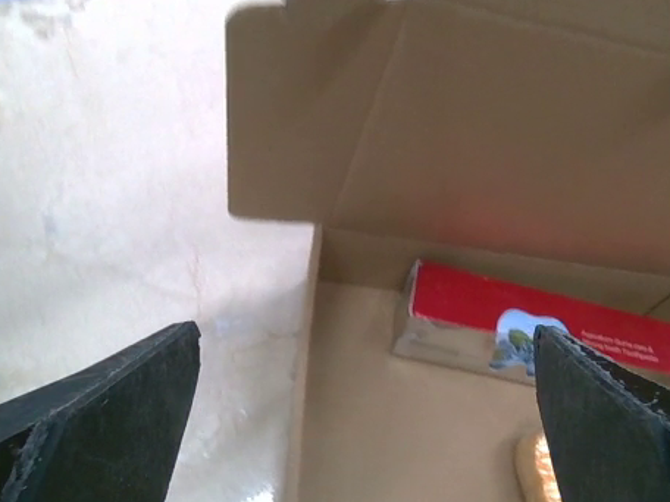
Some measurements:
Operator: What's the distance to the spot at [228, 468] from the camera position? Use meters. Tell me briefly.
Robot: Maybe 0.318 metres.
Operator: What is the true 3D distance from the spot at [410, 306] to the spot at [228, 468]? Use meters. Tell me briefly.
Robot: Straight line: 0.134 metres.
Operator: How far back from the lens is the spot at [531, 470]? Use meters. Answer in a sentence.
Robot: I'd say 0.314 metres.
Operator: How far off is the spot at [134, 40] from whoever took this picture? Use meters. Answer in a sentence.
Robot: It's roughly 0.501 metres from the lens.
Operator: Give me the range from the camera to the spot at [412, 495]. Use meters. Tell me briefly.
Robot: About 0.323 metres from the camera.
